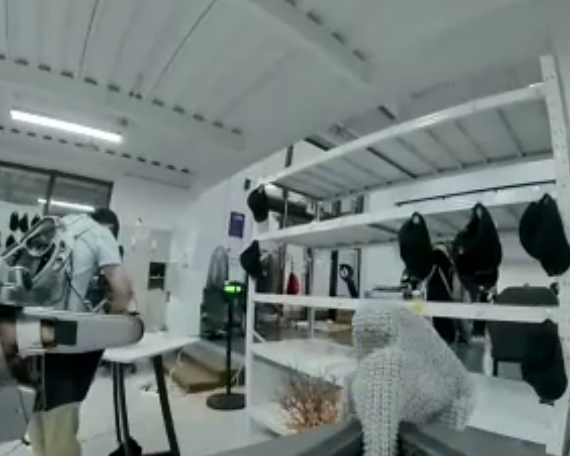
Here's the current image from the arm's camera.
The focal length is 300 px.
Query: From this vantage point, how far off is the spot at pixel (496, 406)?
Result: 857 mm
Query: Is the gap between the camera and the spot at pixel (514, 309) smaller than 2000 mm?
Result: yes
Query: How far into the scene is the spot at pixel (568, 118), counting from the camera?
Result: 989 mm
